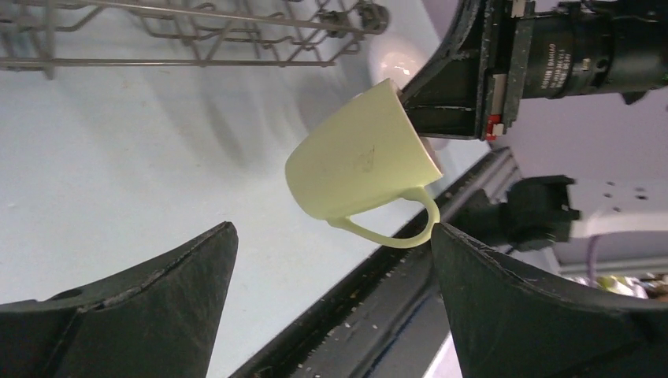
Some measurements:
(1) Which direction and how far sideways to align the fingertips with the mug seen at (360, 164)? Measure in centimetres. No need to be exact. Tell me briefly.
Solution: Roughly 2 cm right.
(2) How far ahead of the fingertips is the dish rack seen at (179, 19), measured along the gripper's pointing direction? Measure in centimetres. No need to be exact. Tell me briefly.
Solution: Around 23 cm to go.
(3) Can you see if the dish rack seen at (179, 19) is left of the fingertips? Reply YES or NO.
Solution: YES
(4) What is the depth value of the mug seen at (360, 164)? Measure in centimetres. No need to be exact. Answer in a sentence.
Solution: It's 23 cm away.
